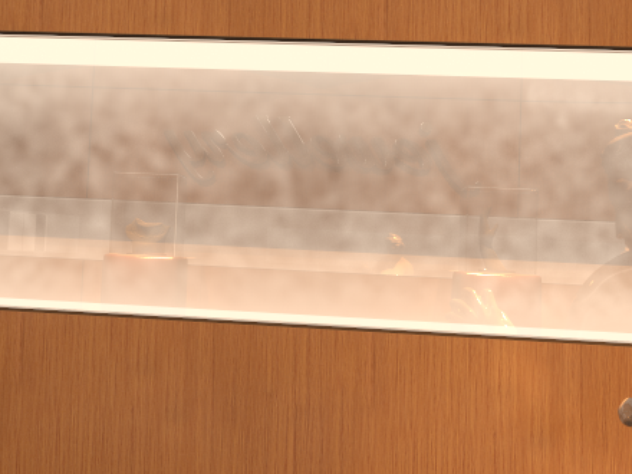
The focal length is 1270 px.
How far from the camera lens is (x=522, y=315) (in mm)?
1808

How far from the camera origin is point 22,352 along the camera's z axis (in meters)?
1.81

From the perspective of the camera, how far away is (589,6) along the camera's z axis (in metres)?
1.81

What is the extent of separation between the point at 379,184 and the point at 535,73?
0.26 m

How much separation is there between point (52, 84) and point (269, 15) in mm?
332

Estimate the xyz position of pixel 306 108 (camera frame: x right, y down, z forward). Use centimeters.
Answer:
(-1, -18, 182)

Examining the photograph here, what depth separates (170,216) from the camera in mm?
1818

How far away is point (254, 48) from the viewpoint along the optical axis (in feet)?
5.97

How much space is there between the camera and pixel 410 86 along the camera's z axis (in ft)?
5.95

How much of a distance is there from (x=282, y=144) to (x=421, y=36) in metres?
0.25

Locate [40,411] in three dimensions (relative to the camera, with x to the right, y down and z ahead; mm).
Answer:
(-393, 250, 1812)

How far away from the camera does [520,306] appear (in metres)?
1.81

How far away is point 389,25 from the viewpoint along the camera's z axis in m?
1.81

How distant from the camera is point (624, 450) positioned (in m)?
1.80

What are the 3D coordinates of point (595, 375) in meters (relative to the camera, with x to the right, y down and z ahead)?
(0.37, 0.18, 1.80)

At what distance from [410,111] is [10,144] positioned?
578 mm

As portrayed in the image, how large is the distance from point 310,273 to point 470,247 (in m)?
0.22

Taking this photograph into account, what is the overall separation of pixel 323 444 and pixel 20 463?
1.42ft
